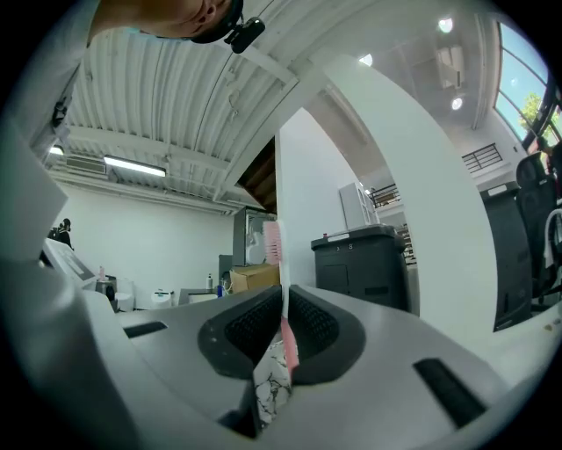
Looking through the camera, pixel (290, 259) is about 963 millimetres away.
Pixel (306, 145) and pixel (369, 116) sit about 1470 millimetres from each other.
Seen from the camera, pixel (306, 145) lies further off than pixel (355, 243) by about 1012 millimetres.
